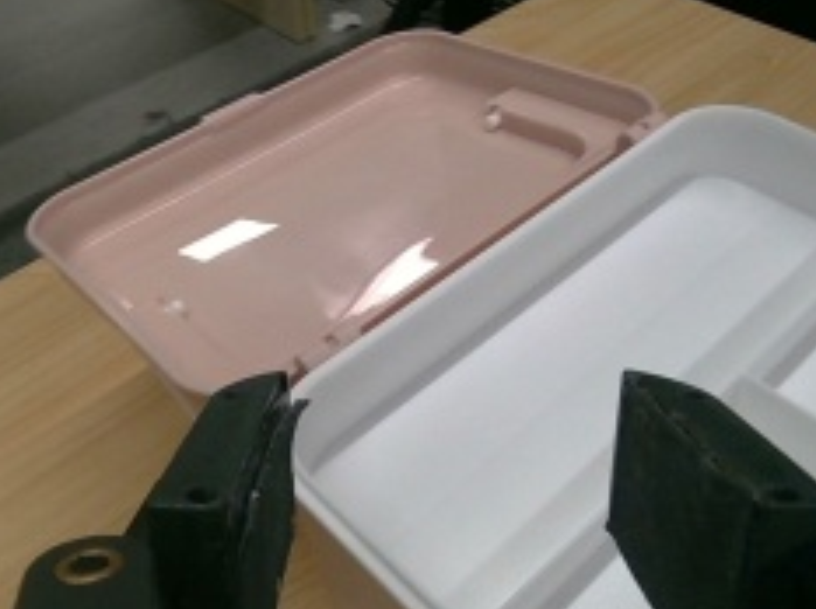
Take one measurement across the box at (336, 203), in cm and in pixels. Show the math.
True size ≈ 21.7 cm
Edge pixels: (114, 317), (585, 77)
Apparent size = √((585 - 114)² + (317 - 77)²) = 529 px
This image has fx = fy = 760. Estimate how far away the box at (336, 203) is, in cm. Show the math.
Distance from the camera = focal length · true size / apparent size = 760 · 21.7 / 529 = 31.2 cm
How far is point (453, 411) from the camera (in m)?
0.224
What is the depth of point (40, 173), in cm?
148.6
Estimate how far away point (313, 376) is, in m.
0.203
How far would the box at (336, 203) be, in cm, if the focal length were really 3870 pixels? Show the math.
Distance from the camera = focal length · true size / apparent size = 3870 · 21.7 / 529 = 158.8 cm
